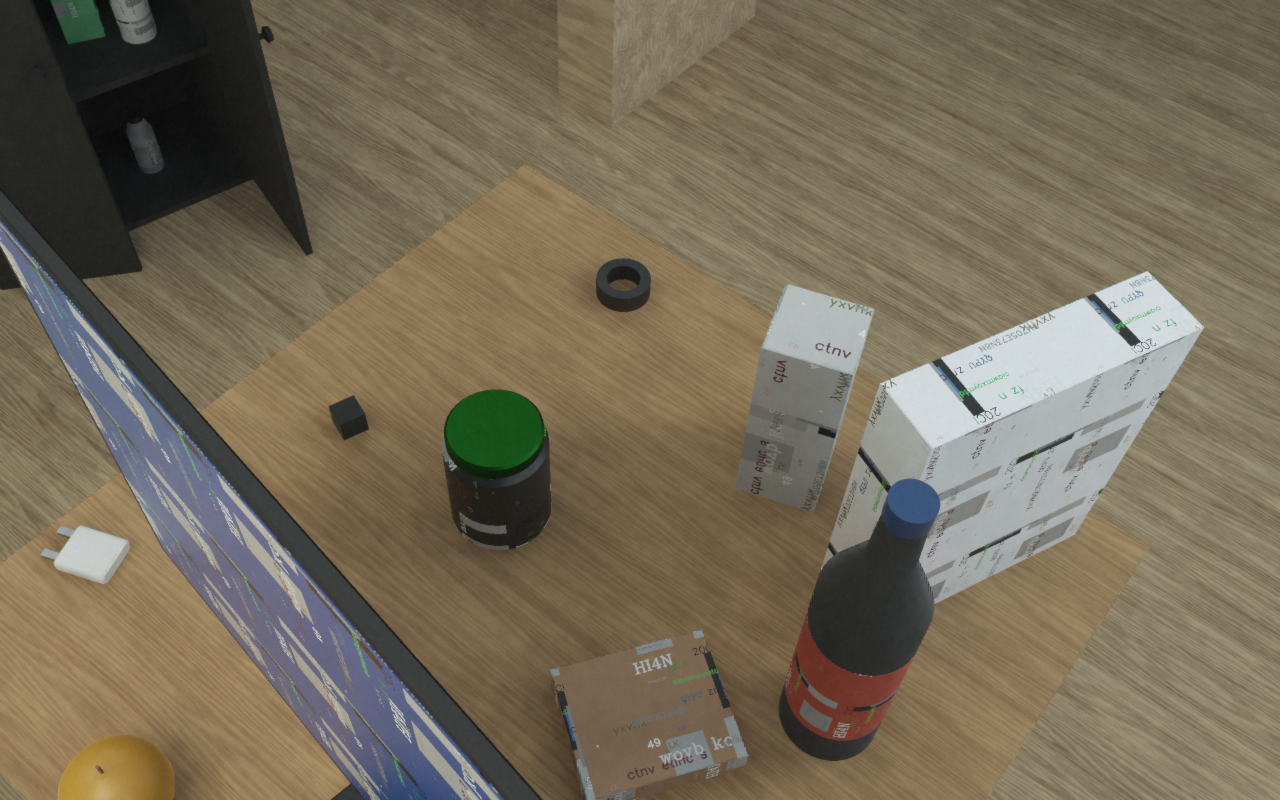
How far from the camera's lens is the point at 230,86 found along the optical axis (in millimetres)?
2304

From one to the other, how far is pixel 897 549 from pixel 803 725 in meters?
0.23

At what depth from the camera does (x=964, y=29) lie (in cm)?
292.4

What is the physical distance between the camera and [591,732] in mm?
895

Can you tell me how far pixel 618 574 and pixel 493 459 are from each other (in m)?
0.16

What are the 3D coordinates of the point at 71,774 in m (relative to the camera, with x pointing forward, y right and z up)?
(0.826, -0.380, -0.250)

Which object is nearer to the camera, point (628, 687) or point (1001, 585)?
point (628, 687)

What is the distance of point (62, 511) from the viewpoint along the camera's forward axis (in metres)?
2.05

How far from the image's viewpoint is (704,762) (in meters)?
0.89

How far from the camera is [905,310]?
2.38 m

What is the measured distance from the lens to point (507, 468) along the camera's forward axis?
0.92m

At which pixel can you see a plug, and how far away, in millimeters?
(89,553), 981 millimeters

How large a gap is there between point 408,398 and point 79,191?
1.39 metres

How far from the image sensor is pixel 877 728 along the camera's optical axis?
0.90m

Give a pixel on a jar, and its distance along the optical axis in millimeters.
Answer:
(497, 469), 918 millimeters

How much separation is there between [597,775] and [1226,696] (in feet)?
4.68

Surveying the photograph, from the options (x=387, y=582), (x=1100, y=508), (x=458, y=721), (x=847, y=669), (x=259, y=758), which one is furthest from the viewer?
(x=1100, y=508)

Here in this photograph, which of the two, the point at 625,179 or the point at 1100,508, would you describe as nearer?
the point at 1100,508

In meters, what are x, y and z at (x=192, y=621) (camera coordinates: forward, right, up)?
(0.964, -0.349, -0.173)
